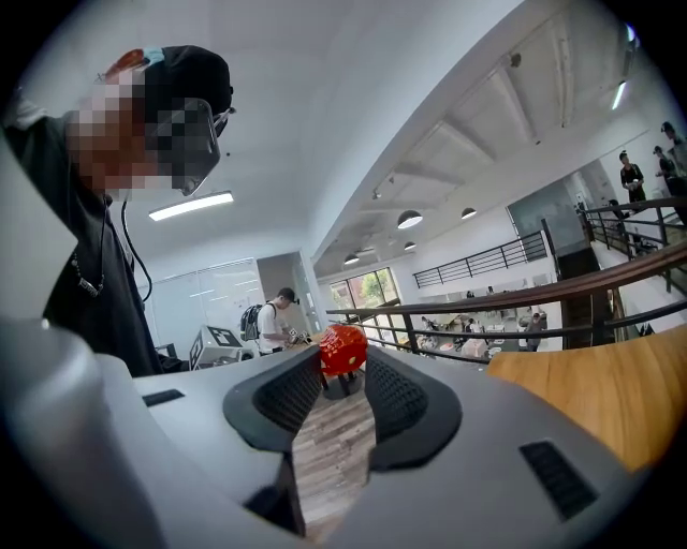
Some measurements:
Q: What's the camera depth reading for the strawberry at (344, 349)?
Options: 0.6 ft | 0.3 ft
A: 0.3 ft
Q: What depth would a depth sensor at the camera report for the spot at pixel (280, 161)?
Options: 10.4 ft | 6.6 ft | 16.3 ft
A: 6.6 ft
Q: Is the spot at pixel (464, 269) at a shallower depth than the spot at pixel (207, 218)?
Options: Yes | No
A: No
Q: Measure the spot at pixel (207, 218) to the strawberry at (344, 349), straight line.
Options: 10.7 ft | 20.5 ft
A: 10.7 ft
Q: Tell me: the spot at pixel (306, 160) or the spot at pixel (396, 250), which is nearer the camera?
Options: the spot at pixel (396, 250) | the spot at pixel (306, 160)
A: the spot at pixel (306, 160)
